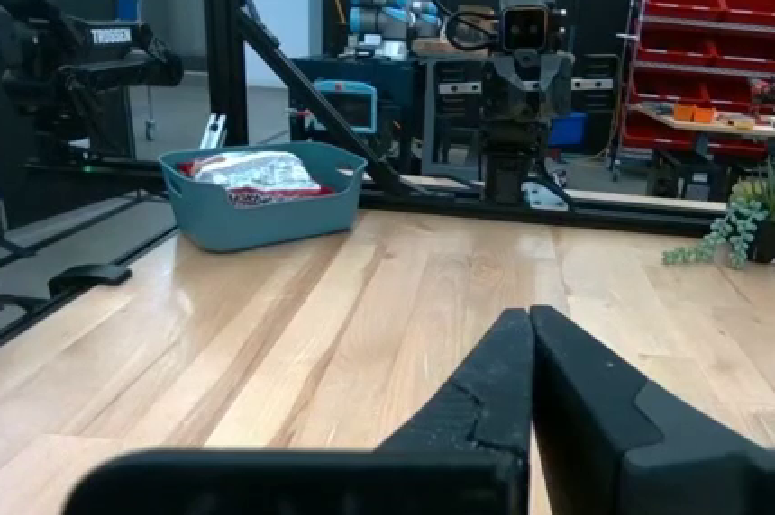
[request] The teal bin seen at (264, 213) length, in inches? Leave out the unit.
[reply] 7.6
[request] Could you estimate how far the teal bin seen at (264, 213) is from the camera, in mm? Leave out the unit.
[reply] 592
